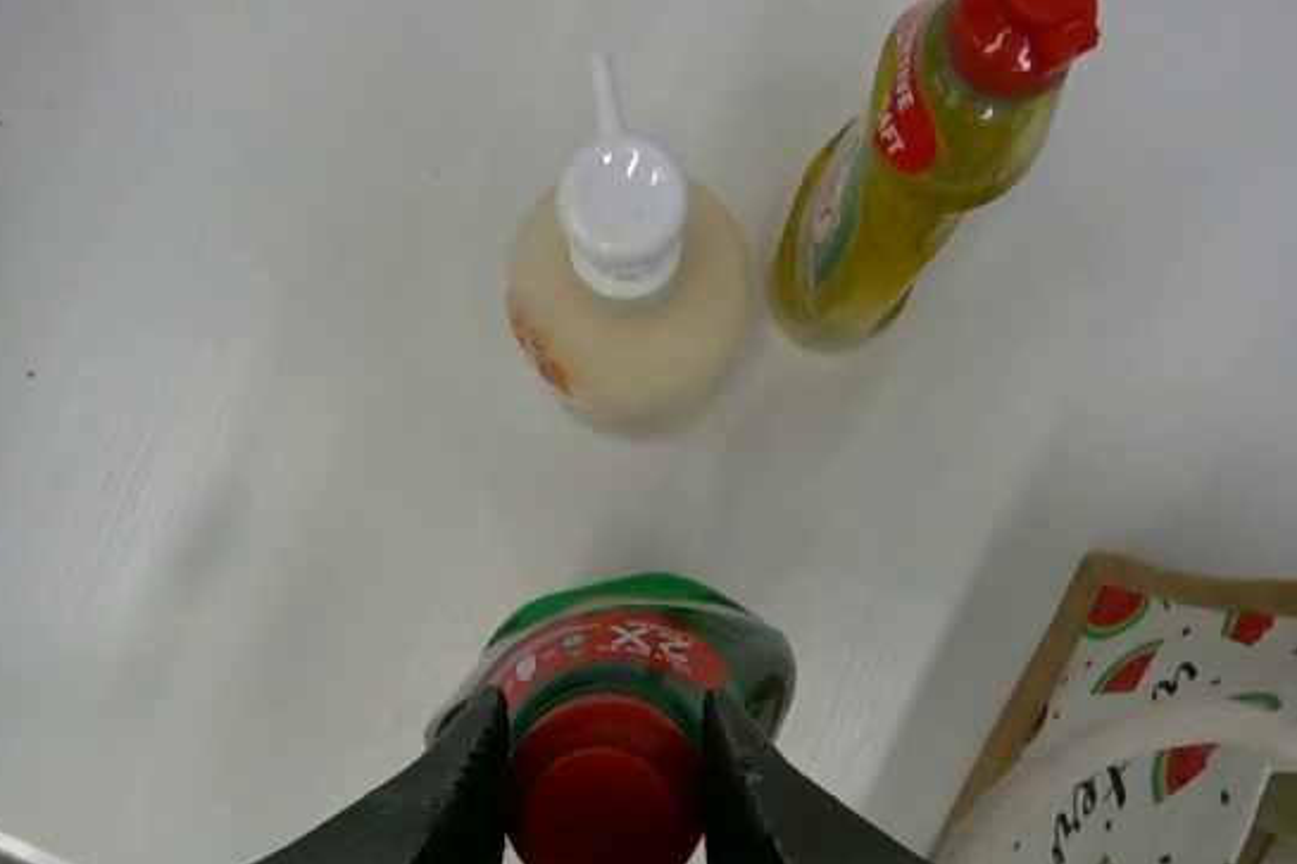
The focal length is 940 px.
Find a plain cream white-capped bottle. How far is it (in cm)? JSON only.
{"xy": [627, 263], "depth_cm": 21.5}
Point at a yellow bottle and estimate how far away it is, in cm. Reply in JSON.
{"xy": [950, 132], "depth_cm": 22.6}
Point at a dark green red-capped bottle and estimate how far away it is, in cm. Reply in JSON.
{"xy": [608, 667], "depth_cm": 14.8}
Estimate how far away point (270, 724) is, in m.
0.405
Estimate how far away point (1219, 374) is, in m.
0.393
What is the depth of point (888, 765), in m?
0.403
